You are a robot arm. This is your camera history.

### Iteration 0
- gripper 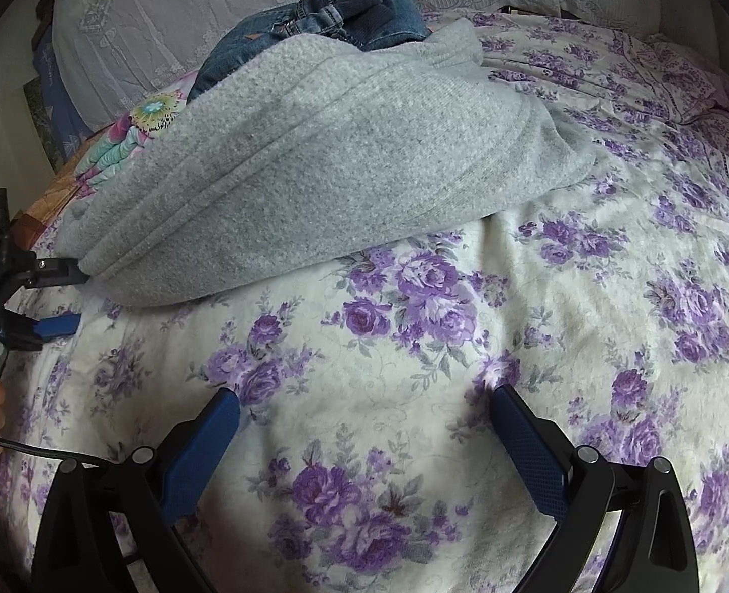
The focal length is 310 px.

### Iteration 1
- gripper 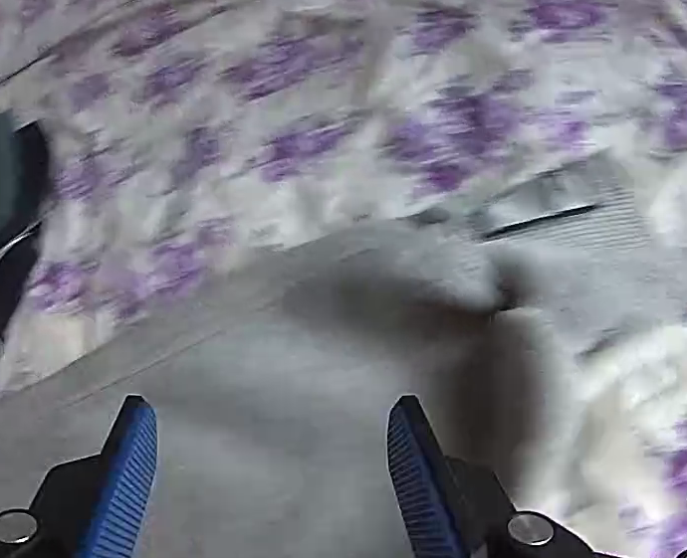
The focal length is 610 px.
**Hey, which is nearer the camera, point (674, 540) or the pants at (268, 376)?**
point (674, 540)

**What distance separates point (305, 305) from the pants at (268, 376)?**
approximately 3.3 cm

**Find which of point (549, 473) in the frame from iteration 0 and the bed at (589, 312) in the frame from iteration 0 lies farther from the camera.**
the bed at (589, 312) in the frame from iteration 0

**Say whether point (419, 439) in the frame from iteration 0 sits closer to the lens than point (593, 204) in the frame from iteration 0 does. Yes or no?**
yes

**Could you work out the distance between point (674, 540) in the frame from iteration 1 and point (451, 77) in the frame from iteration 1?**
approximately 23.4 cm

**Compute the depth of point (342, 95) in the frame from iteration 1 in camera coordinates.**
approximately 32.1 cm

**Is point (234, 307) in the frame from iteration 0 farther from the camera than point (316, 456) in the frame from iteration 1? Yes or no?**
no

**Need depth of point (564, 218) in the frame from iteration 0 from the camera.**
approximately 14.6 cm

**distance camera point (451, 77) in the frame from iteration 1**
approximately 29.5 cm

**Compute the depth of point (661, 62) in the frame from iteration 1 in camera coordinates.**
approximately 25.0 cm

